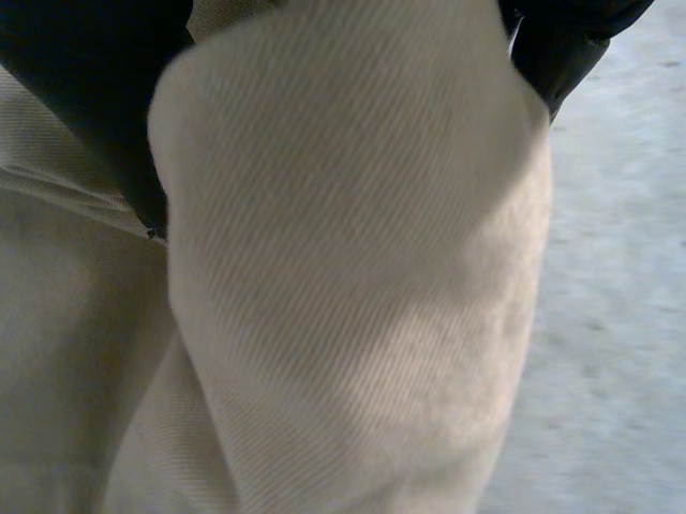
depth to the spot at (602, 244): 53.2 cm
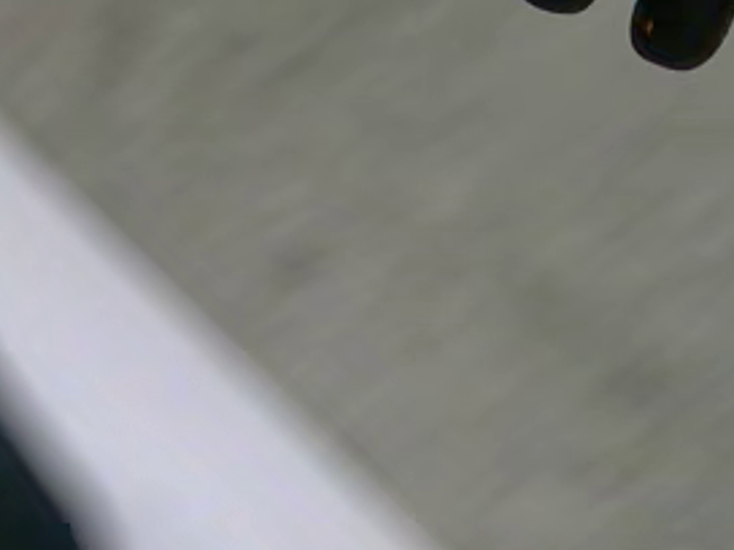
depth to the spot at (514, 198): 61.0 cm
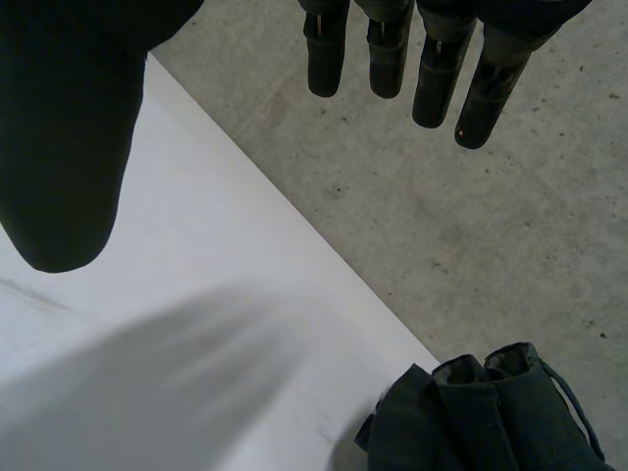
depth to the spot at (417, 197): 62.3 cm
